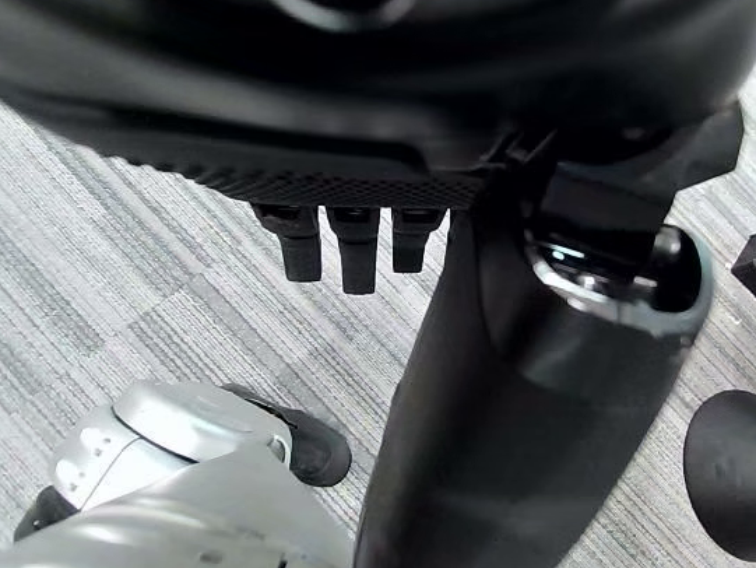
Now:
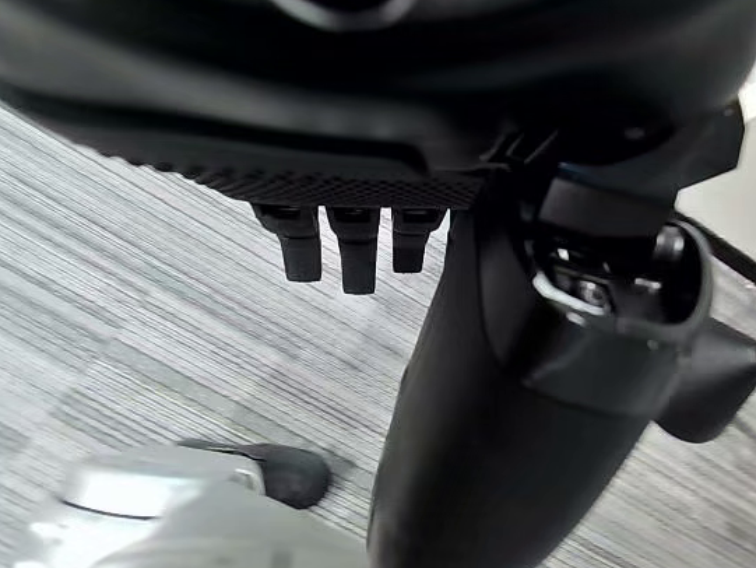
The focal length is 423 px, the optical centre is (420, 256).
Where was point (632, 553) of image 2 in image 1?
out of view
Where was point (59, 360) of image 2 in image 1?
[149, 280]
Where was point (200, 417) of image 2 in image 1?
[251, 368]
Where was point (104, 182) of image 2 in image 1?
hidden
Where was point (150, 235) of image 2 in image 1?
hidden
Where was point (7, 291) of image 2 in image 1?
[123, 208]
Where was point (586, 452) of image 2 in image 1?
on the gripper
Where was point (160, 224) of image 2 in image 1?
hidden
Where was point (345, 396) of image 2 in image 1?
[384, 391]
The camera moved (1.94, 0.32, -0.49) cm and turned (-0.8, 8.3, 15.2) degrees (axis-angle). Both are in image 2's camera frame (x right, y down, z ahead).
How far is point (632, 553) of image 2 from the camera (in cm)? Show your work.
Match in image 1: out of view, so can't triangulate
Estimated depth ~ 65.3 cm
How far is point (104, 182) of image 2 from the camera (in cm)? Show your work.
Match in image 1: hidden, so can't triangulate
Estimated depth ~ 57.3 cm
